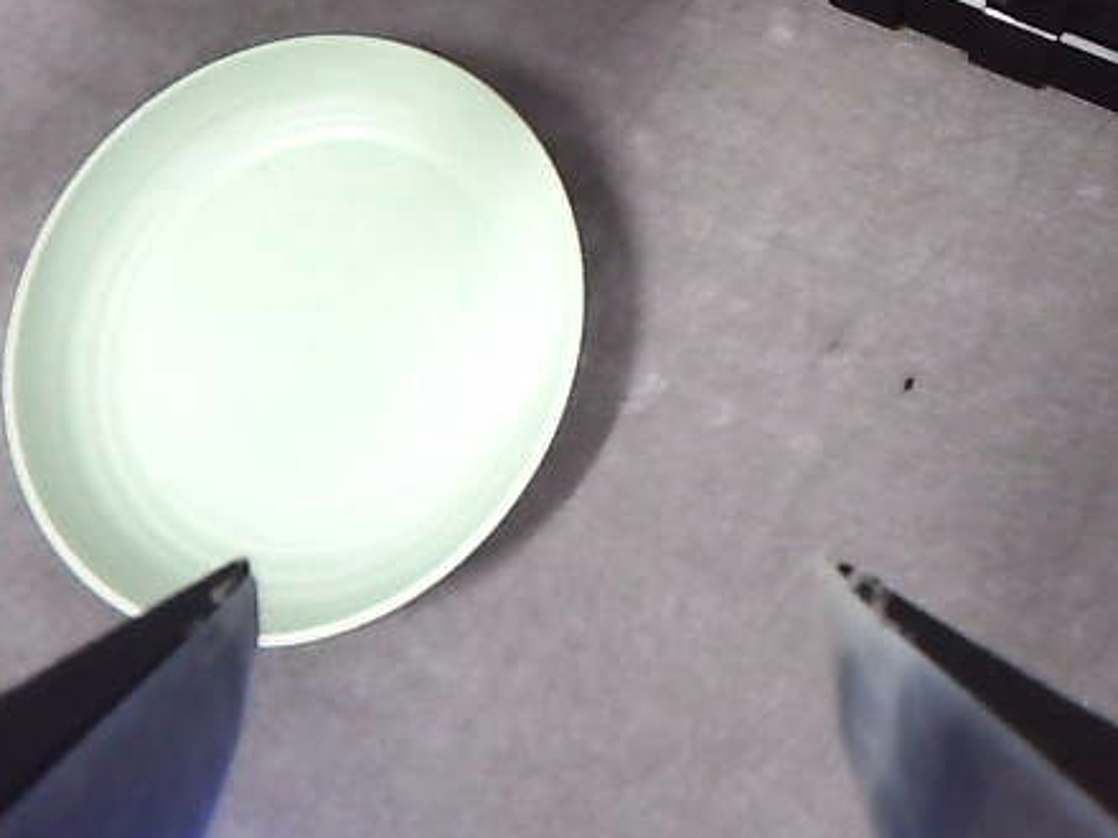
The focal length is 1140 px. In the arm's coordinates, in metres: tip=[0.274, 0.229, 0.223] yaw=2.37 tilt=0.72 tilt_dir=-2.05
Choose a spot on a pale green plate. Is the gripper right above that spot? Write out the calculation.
Pale green plate: at (298, 321)
Where the gripper would land: (732, 684)
Gap right in the image ≈ -0.141 m
Gap up in the image ≈ 0.119 m
Image right, in the arm's axes = (cos(yaw), sin(yaw)) = (cos(2.37), sin(2.37)) = (-0.717, 0.697)
Image up, in the arm's axes = (-sin(yaw), cos(yaw)) = (-0.697, -0.717)
Move = gap right × image right + gap up × image up = -0.141 × (-0.717, 0.697) + 0.119 × (-0.697, -0.717) = (0.018, -0.184) m
New position = tip + move = (0.274, 0.229) + (0.018, -0.184) = (0.292, 0.045) m
Length of the move = √(0.018² + (-0.184)²) = 0.185 m
Lined up (within 0.02 m)? 0.185 ≥ 0.02, so no
